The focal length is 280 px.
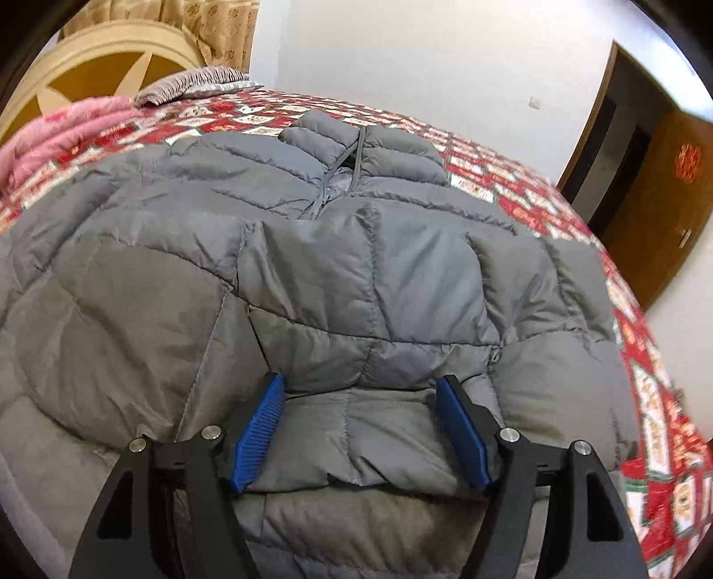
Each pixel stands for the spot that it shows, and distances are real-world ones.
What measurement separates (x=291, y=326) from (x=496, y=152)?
1.14 metres

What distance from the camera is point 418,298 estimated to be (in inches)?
4.91

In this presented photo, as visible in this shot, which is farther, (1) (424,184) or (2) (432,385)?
(1) (424,184)

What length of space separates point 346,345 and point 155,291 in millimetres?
92

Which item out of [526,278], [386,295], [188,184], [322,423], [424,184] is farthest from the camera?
[424,184]

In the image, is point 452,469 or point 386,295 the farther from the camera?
point 386,295

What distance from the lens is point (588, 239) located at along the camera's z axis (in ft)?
1.42

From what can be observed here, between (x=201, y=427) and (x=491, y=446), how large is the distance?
94 mm

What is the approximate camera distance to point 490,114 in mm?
1410

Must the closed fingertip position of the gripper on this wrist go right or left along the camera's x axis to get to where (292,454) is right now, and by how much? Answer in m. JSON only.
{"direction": "left", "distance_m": 0.024}

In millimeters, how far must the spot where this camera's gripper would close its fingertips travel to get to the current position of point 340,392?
15

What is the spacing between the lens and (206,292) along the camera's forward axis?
10.9 centimetres

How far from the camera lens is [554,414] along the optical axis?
0.320 feet

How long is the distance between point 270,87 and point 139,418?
2486mm

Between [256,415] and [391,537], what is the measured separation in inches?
2.33

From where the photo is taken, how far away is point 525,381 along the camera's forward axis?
0.362ft

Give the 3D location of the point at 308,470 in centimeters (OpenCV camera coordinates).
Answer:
(-1.6, 5.4, 7.8)

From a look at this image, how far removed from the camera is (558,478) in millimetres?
53

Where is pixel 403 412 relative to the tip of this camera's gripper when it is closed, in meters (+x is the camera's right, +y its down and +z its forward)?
(0.017, 0.006, -0.025)

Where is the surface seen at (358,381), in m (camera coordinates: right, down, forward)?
(0.000, 0.032, 0.116)

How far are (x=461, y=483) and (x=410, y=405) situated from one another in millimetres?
42

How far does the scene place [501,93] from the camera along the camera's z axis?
1.27 metres

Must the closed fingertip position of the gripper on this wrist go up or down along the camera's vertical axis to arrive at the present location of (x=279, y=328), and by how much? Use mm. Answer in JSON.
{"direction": "up", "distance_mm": 28}

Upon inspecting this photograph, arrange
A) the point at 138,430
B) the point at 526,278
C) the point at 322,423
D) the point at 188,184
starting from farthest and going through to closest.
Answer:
the point at 188,184 → the point at 526,278 → the point at 322,423 → the point at 138,430

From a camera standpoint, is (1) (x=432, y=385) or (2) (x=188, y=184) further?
(2) (x=188, y=184)

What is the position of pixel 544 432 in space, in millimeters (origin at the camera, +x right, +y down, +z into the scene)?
(84, 57, 93)

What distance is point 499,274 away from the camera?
0.14m
